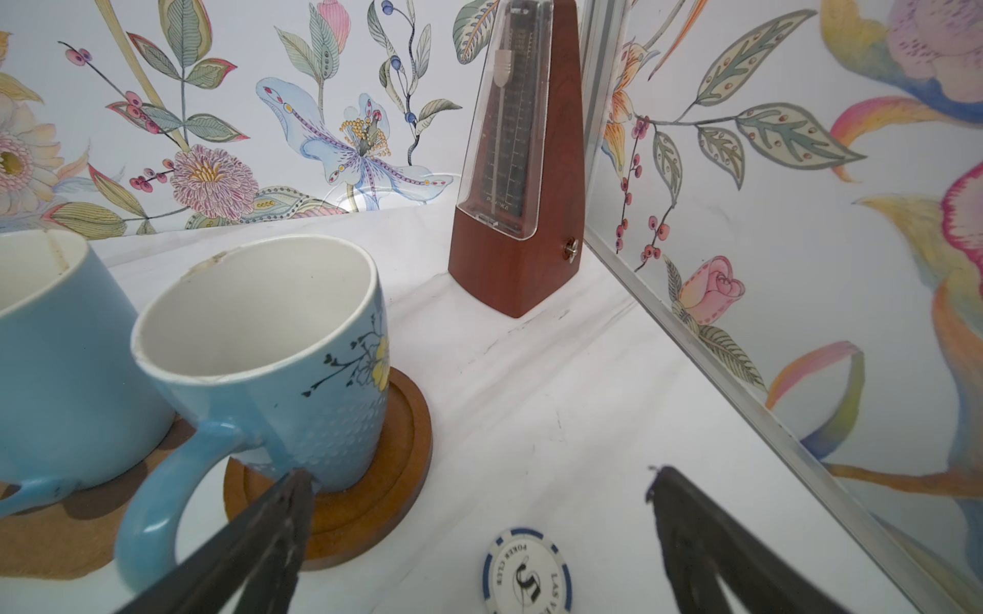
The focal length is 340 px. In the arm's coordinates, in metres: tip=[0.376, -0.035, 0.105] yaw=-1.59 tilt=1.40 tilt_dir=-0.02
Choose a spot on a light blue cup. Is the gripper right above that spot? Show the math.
Light blue cup: pixel (87, 416)
Going straight down, the gripper lands at: (473, 598)
Offset right in the picture ≈ -0.176 m
Offset up in the picture ≈ 0.050 m
Picture right, in the arm's axes = (cos(yaw), sin(yaw)) = (cos(-1.59), sin(-1.59)) = (-0.019, -1.000)
Picture up, in the arm's axes = (-sin(yaw), cos(yaw)) = (1.000, -0.019)
Move = offset right * picture right + offset up * picture up = -0.176 * (-0.019, -1.000) + 0.050 * (1.000, -0.019) = (0.053, 0.175) m
New position = tip + move = (0.376, -0.035) + (0.053, 0.175) = (0.429, 0.140) m
Length of the move = sqrt(0.053^2 + 0.175^2) = 0.183 m
Lined up (within 0.02 m)? 0.183 >= 0.02, so no
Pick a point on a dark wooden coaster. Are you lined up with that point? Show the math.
Dark wooden coaster: pixel (356, 514)
Going straight down, the gripper lands at: (473, 598)
Offset right in the picture ≈ -0.058 m
Offset up in the picture ≈ 0.029 m
Picture right, in the arm's axes = (cos(yaw), sin(yaw)) = (cos(-1.59), sin(-1.59)) = (-0.019, -1.000)
Picture up, in the arm's axes = (-sin(yaw), cos(yaw)) = (1.000, -0.019)
Move = offset right * picture right + offset up * picture up = -0.058 * (-0.019, -1.000) + 0.029 * (1.000, -0.019) = (0.030, 0.057) m
New position = tip + move = (0.376, -0.035) + (0.030, 0.057) = (0.406, 0.022) m
Length of the move = sqrt(0.030^2 + 0.057^2) = 0.064 m
Lined up (within 0.02 m)? 0.064 >= 0.02, so no
